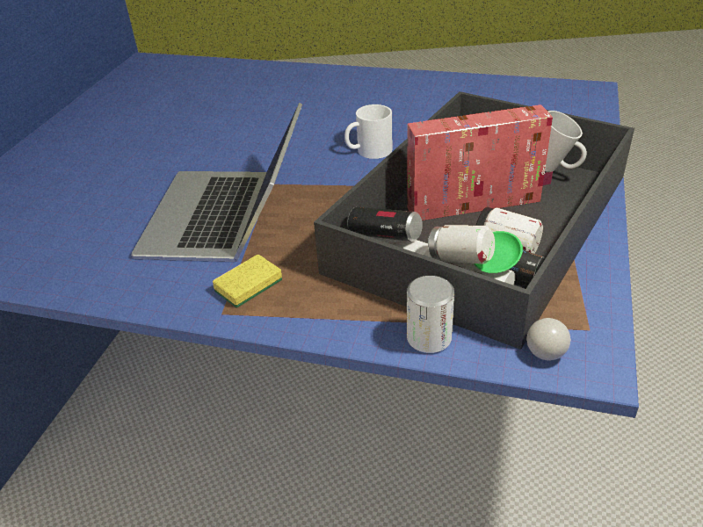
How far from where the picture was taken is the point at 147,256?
1343 mm

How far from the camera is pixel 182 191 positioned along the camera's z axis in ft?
4.987

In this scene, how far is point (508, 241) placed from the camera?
1166mm

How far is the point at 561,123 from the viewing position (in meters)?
1.461

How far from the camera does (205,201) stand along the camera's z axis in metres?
1.480

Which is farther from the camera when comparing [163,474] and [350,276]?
[163,474]

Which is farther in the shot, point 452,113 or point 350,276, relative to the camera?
point 452,113

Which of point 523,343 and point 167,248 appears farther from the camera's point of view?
point 167,248

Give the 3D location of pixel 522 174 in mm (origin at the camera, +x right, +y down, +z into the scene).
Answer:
(346, -181, 1380)

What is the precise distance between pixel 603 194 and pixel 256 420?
1.188m

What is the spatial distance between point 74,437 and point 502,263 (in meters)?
1.452

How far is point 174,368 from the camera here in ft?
7.183

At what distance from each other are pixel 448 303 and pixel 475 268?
0.424ft

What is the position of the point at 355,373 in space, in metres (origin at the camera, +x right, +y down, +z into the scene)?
(0.012, 0.345, 2.134)

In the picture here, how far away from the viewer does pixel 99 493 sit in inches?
72.62

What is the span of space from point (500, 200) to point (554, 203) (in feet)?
0.389

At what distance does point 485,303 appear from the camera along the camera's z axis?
109.6 cm
